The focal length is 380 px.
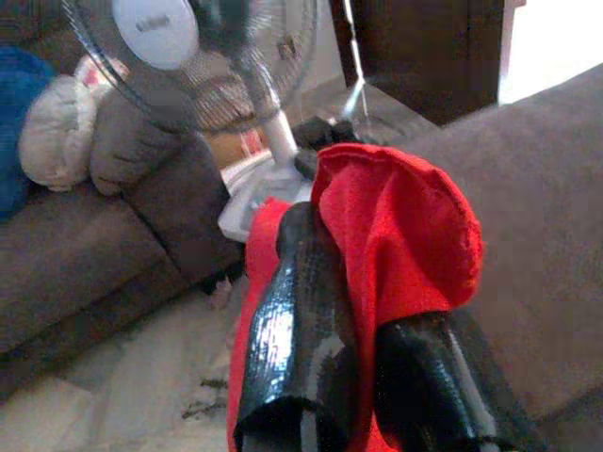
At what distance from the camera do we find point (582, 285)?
0.305 metres

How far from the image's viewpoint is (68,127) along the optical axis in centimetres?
85.8

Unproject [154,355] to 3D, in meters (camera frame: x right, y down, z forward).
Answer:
(-0.403, 0.376, 1.043)

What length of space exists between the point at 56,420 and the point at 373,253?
1.241 m

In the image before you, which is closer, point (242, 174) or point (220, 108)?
point (220, 108)

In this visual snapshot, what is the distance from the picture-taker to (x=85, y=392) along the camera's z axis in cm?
102.1

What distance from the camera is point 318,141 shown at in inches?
34.50

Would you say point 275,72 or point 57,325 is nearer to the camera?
point 275,72

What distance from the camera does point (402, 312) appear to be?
58 millimetres

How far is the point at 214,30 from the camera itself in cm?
46.2

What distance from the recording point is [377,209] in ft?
0.213

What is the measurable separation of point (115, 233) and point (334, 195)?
0.921 metres

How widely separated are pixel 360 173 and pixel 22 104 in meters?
1.024

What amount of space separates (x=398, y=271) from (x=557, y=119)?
1.424ft

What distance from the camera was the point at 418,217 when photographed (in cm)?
6.3

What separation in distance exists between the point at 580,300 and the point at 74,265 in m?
0.934

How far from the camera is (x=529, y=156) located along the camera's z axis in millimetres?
362

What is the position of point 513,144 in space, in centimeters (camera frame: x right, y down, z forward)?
(21.5, -7.6, 37.8)

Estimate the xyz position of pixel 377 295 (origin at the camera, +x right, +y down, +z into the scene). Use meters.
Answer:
(0.012, 0.012, 0.061)

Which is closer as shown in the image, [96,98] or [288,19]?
[288,19]

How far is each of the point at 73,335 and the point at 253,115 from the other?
0.809 meters
